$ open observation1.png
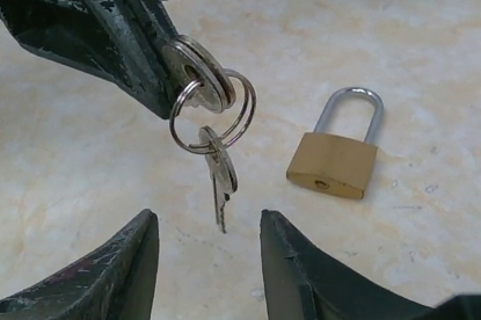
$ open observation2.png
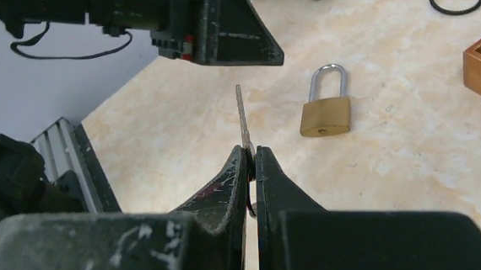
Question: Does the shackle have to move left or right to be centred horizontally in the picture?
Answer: Left

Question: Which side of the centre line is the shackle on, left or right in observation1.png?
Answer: Right

